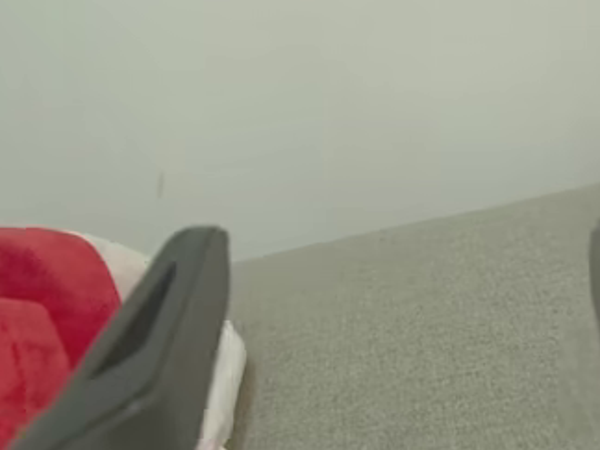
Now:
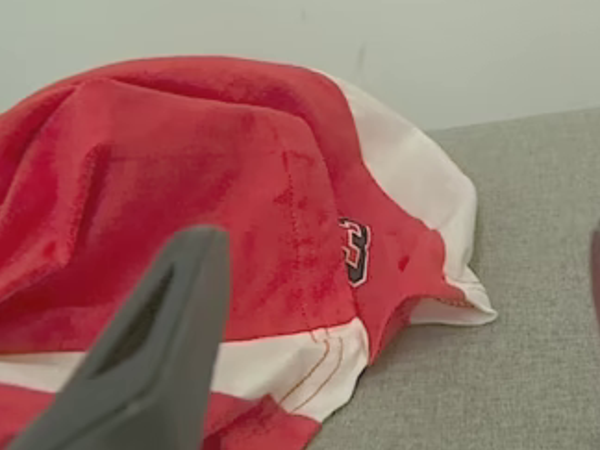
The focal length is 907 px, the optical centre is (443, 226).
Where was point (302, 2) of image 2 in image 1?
[93, 135]
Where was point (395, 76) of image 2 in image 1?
[199, 202]
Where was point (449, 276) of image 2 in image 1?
out of view
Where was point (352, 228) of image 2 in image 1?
hidden
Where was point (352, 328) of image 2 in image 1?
out of view
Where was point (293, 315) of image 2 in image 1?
out of view
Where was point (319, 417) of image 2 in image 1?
out of view
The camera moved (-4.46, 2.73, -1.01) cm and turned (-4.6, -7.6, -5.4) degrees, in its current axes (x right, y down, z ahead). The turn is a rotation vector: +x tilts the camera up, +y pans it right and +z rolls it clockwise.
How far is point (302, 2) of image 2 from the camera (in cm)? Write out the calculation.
Match in image 1: (93, 135)
Lens distortion: small
Without the rotation = (93, 135) rotated by (4.6, 7.6, 5.4) degrees = (235, 40)
Disparity in x = 235 − 302 = -67 px
Pixels from centre = 235 − 443 = -208 px
Depth = (focal length × move right − pixels from centre × move ahead) ÷ disparity = (907 × (-4.46) − (-208) × (-1.01)) ÷ (-67) = (-4045.22 − 210.08) ÷ (-67) = -4255.3 ÷ (-67) = 63.5 cm
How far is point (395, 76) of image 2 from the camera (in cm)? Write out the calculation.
Match in image 1: (199, 202)
Lens distortion: small
Without the rotation = (199, 202) rotated by (4.6, 7.6, 5.4) degrees = (330, 114)
Disparity in x = 330 − 395 = -65 px
Pixels from centre = 330 − 443 = -113 px
Depth = (focal length × move right − pixels from centre × move ahead) ÷ disparity = (907 × (-4.46) − (-113) × (-1.01)) ÷ (-65) = (-4045.22 − 114.13) ÷ (-65) = -4159.35 ÷ (-65) = 64.0 cm
